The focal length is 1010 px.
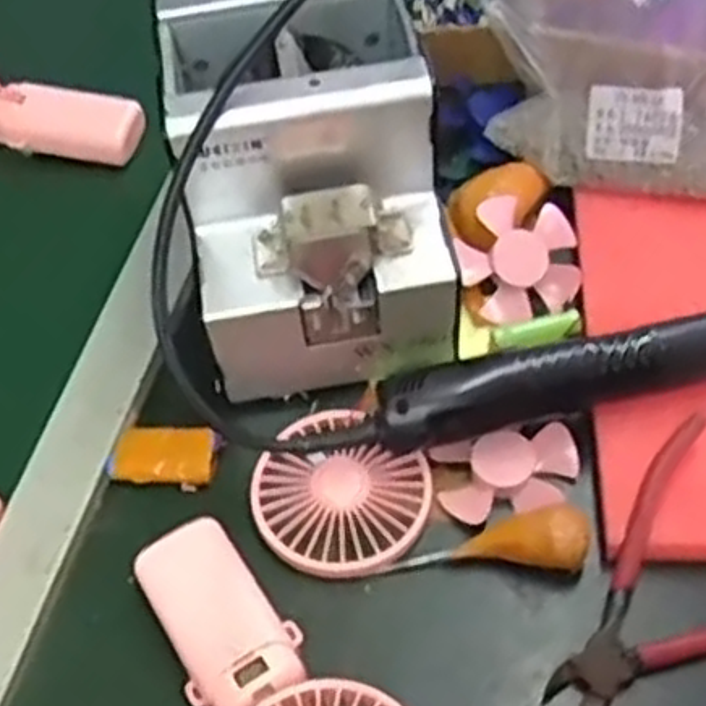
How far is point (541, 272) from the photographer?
0.55 meters

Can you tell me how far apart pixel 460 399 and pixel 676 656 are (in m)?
0.15

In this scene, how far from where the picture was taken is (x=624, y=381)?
0.48m

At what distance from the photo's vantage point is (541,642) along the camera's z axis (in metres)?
0.45

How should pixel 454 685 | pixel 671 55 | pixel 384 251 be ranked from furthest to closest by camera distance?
pixel 671 55 → pixel 384 251 → pixel 454 685

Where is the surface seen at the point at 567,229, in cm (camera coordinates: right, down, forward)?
(11.9, -6.8, 55.8)

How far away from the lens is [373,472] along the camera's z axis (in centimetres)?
49.5

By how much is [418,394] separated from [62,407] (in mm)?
195

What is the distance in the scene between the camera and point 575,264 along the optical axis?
0.56 meters

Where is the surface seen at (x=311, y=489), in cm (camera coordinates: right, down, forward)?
(-2.0, 6.7, 49.3)

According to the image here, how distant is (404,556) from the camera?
0.48m

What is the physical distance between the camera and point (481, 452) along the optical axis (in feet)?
1.62

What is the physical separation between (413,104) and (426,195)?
49 mm

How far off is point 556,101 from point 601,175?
51mm

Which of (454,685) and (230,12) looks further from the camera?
(230,12)

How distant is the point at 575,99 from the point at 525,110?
29mm

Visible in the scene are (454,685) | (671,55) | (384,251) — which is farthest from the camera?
(671,55)

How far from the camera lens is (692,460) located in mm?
468

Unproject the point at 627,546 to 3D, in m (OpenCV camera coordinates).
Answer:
(0.125, 0.088, 0.456)

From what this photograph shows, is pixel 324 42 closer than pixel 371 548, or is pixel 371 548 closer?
pixel 371 548

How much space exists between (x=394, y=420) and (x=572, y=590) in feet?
0.38

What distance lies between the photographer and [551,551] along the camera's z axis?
45.9cm

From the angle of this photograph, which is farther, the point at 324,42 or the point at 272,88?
the point at 324,42
